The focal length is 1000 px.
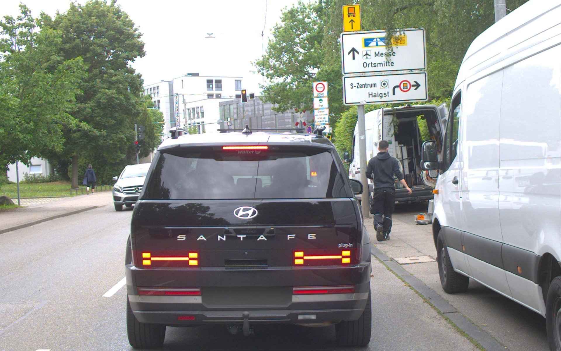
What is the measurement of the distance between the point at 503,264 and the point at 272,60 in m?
55.9

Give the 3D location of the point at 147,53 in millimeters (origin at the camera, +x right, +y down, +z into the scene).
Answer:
(-7866, -7064, 59902)

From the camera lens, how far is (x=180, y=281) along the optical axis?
6980 millimetres

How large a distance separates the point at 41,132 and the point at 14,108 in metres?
2.71

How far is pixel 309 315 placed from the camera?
701cm

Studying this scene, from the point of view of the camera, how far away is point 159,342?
768cm

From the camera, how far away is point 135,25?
61627 millimetres

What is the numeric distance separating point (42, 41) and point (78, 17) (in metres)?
25.2

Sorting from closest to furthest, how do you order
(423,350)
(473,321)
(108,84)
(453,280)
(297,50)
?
(423,350) < (473,321) < (453,280) < (108,84) < (297,50)

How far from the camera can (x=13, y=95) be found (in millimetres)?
33233

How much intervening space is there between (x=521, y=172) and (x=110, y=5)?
5689 cm

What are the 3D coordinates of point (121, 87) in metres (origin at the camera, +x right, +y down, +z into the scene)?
(-9.34, -4.97, 59.39)

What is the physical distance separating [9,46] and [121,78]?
25.8 metres

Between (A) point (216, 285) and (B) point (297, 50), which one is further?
(B) point (297, 50)

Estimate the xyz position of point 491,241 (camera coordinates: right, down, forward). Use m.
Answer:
(1.80, 0.58, 8.43)

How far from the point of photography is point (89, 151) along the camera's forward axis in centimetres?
6011

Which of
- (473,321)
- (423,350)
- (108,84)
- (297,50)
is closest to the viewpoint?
(423,350)

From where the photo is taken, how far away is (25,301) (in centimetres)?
1092

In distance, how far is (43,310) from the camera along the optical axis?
33.2ft

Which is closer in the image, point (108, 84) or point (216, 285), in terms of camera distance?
point (216, 285)

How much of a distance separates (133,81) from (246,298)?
5755 cm

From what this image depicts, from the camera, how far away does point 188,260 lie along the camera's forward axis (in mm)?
7012
